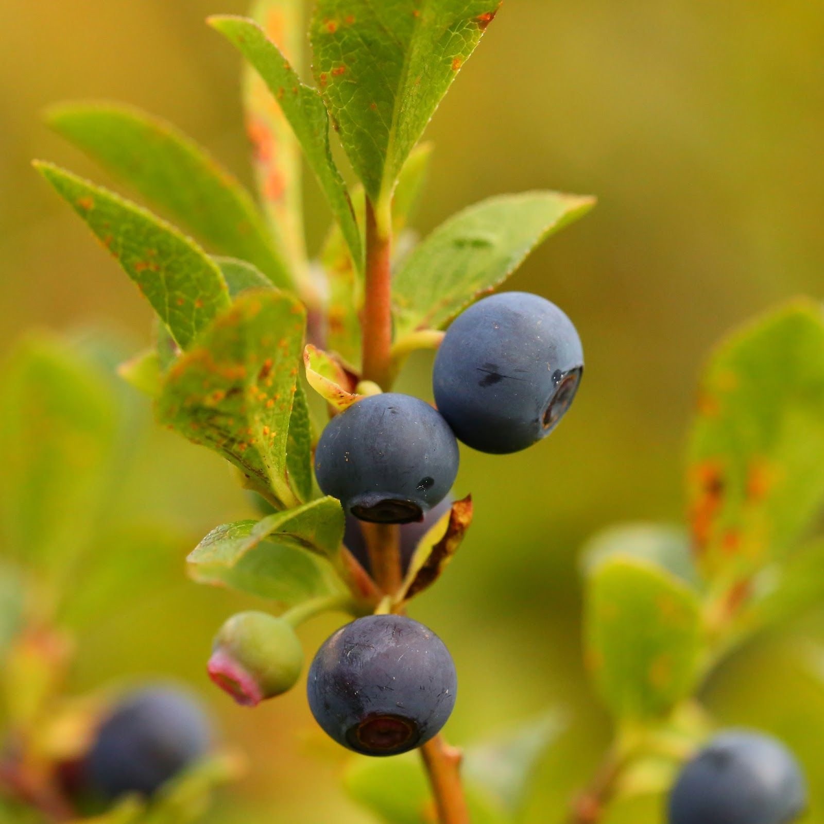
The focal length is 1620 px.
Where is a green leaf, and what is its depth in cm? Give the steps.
Location: (298, 117)
Edges: (241, 18), (360, 260)
Apparent size = sqrt((360 - 241)**2 + (260 - 18)**2) = 270 px
True size ~ 1.3 cm
Depth = focal length * true size / apparent size = 1620 * 1.3 / 270 = 7.8 cm
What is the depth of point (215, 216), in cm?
9.8
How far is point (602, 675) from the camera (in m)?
0.108
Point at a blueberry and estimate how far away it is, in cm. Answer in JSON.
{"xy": [507, 373], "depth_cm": 8.0}
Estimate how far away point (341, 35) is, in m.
0.076
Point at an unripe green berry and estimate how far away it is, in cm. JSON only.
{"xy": [255, 657], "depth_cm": 7.8}
